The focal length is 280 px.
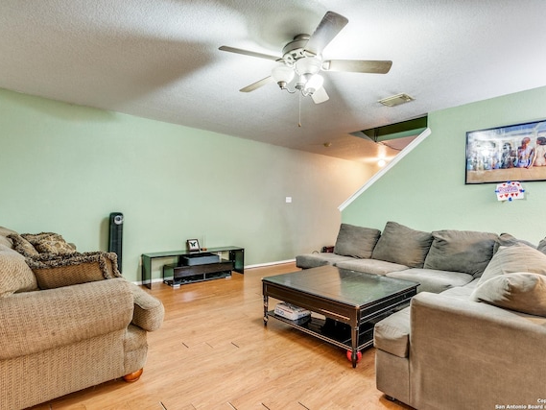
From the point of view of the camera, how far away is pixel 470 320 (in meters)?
1.29

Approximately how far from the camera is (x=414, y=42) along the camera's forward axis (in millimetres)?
2133

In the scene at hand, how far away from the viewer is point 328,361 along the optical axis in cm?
200

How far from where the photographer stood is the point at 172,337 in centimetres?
234

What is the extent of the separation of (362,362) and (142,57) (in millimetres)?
2929

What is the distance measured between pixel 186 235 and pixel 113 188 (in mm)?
1231

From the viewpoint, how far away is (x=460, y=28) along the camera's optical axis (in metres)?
1.96

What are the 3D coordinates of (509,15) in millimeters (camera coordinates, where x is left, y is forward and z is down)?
(-1507, 1831, -1208)

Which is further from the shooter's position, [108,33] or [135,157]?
[135,157]

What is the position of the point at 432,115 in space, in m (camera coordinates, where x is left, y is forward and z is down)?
(-2.05, 3.69, -1.15)

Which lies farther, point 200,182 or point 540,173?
point 200,182

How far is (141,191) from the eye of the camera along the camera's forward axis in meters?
3.99

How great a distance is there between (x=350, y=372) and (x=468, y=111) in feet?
10.5

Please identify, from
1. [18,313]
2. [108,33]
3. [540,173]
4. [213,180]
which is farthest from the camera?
[213,180]

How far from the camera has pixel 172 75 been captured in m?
2.69

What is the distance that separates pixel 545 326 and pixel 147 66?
3.13 m

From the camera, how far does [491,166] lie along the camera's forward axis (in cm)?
318

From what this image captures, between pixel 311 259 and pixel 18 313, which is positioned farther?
pixel 311 259

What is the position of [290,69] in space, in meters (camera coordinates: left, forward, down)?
(-0.13, 2.09, -0.99)

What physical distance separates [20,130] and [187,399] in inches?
136

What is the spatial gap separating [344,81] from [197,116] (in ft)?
6.70

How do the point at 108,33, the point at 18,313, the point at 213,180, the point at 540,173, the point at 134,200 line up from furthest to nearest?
the point at 213,180
the point at 134,200
the point at 540,173
the point at 108,33
the point at 18,313

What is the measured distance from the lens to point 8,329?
1236mm
